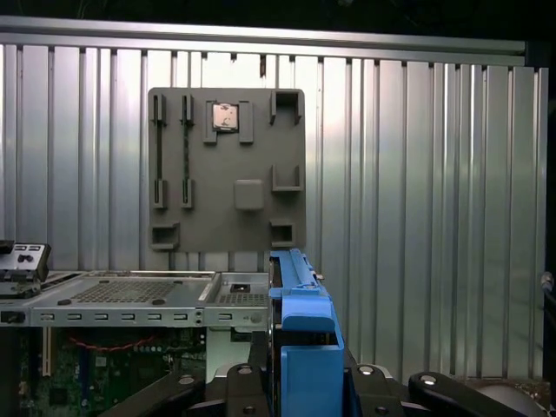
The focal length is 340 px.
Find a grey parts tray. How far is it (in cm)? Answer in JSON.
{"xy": [227, 170], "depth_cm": 45.4}
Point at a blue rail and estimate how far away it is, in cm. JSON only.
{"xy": [311, 375], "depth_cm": 11.3}
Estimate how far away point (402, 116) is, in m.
0.480
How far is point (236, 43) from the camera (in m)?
0.461
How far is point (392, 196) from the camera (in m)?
0.479
